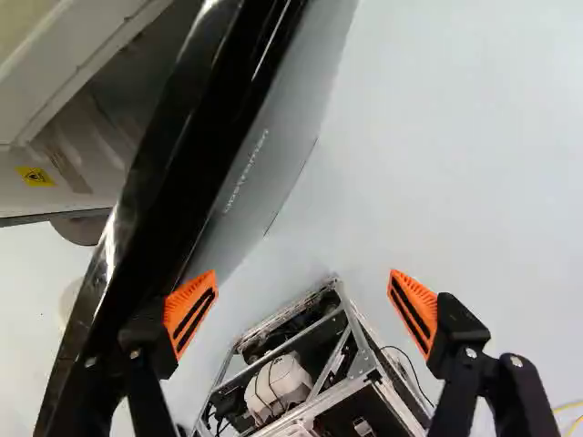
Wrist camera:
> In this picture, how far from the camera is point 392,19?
0.795 m
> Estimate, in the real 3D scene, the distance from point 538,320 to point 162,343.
1.519 m
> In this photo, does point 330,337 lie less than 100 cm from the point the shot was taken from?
yes
